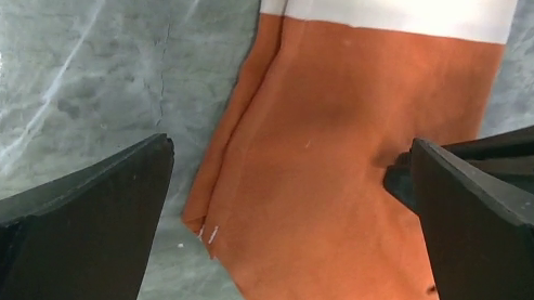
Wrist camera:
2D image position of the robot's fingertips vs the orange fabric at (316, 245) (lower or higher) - higher
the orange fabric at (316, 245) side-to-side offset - 11 mm to the right
